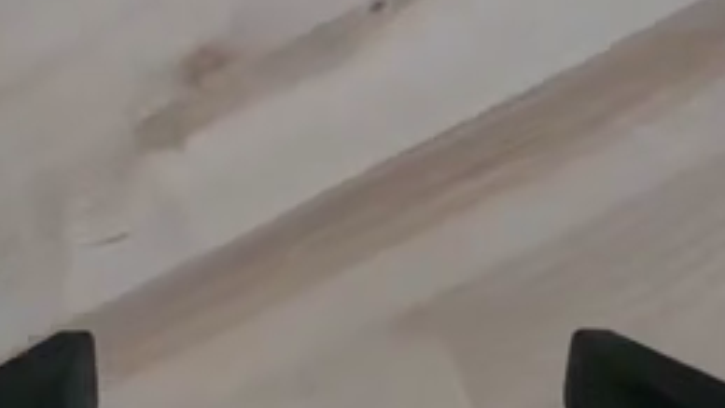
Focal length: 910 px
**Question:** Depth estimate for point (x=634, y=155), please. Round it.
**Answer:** 30 cm

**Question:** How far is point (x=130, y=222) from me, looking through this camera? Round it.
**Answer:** 29 cm

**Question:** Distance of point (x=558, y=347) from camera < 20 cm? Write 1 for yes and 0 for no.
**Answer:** 0

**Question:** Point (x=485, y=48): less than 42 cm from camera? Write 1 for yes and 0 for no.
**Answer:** 1

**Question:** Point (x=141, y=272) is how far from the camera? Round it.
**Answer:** 29 cm

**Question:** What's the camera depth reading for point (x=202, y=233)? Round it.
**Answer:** 29 cm

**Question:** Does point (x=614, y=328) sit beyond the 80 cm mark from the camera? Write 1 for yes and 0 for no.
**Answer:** 0

